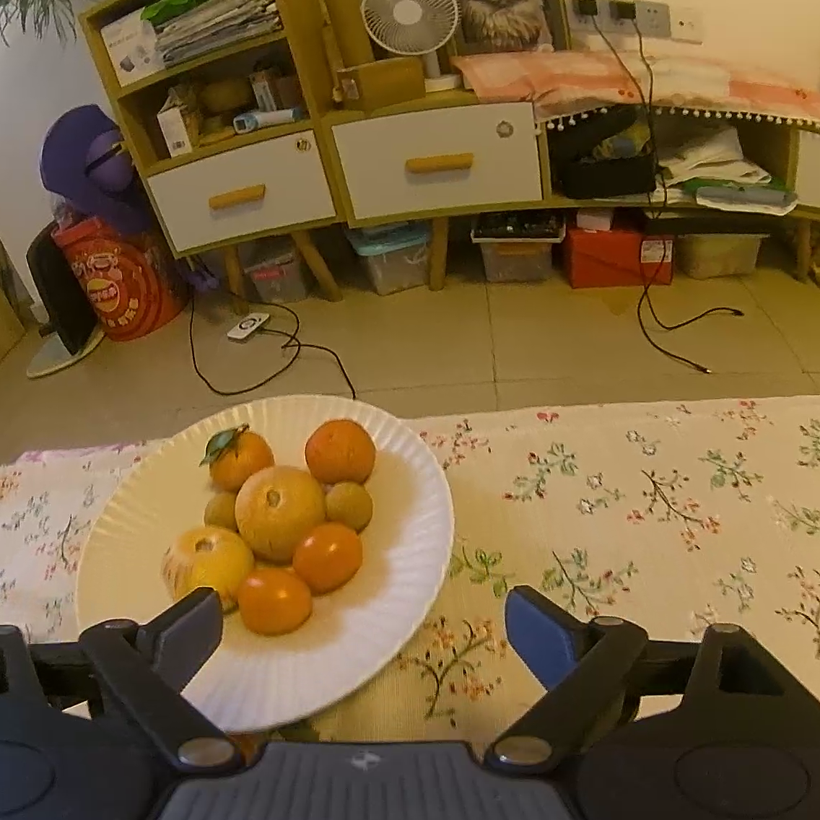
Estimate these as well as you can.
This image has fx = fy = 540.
### If this photo were cropped to just its left half, would most of the white ribbed plate near (258, 685) survive the crop?
yes

### Someone directly in front of the camera, looking back at it, wants to face the flowered cloth near (791, 519). Should they turn left or right?
left

